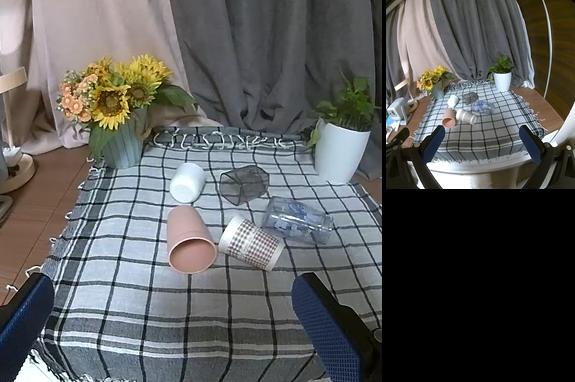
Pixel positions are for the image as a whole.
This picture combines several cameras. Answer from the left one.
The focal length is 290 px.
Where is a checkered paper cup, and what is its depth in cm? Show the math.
Position in the image: (251, 243)
Edge pixels: (243, 261), (260, 226)
Span in the image = sqrt((260 - 243)^2 + (261 - 226)^2) = 39 px
Physical span ≈ 6.2 cm
Distance = focal length * physical span / span in the image = 290 * 6.2 / 39 = 46.1 cm
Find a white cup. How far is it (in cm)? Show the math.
Position in the image: (187, 180)
Edge pixels: (173, 177), (201, 191)
Span in the image = sqrt((201 - 173)^2 + (191 - 177)^2) = 31 px
Physical span ≈ 6.3 cm
Distance = focal length * physical span / span in the image = 290 * 6.3 / 31 = 58.9 cm
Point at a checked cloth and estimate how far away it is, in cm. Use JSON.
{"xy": [157, 325], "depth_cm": 37.1}
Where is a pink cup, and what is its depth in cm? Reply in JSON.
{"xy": [189, 239], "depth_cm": 45.5}
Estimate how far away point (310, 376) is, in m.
0.368
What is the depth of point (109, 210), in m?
0.588
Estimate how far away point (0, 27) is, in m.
0.609
